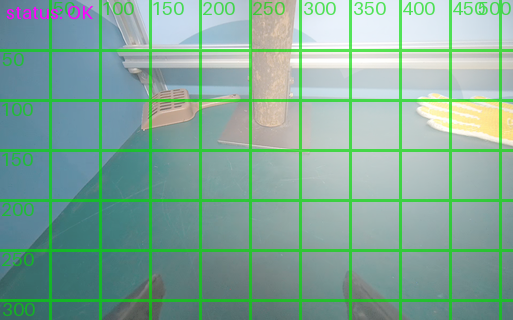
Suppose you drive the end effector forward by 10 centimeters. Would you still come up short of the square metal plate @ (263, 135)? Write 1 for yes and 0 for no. 1
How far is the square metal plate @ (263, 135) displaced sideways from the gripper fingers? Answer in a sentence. To line the gripper up with the square metal plate @ (263, 135), it needs to move 1.5 centimeters to the right.
